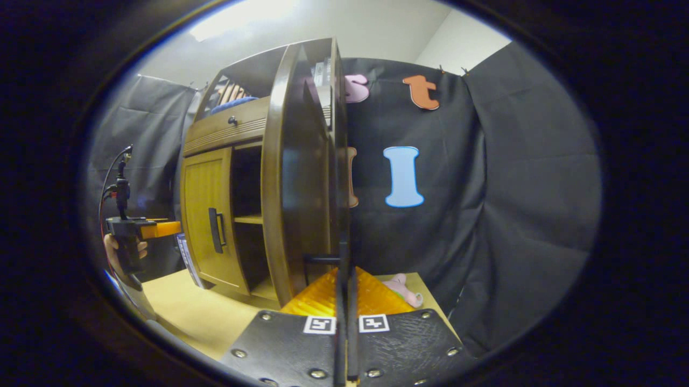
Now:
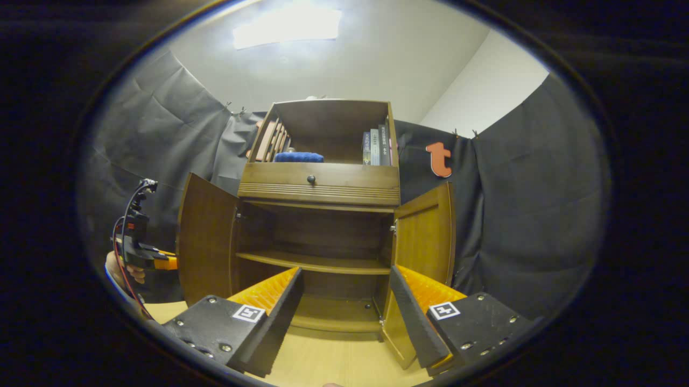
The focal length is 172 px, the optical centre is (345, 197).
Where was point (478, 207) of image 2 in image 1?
[477, 146]
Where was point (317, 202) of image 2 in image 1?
[240, 141]
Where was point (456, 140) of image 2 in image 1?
[442, 75]
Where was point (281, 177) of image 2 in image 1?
[212, 126]
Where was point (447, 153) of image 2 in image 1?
[430, 86]
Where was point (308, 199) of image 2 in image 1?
[231, 141]
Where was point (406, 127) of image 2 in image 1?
[377, 62]
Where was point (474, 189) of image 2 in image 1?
[470, 125]
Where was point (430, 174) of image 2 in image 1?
[411, 106]
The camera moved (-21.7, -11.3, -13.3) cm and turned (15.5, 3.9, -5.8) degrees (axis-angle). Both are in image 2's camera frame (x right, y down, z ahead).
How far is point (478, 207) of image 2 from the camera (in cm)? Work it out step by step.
Same point in image 1: (477, 146)
Lens distortion: too large to triangulate
Depth ≈ 88.7 cm
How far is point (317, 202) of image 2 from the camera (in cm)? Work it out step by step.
Same point in image 1: (240, 141)
Lens distortion: too large to triangulate
Depth ≈ 53.3 cm
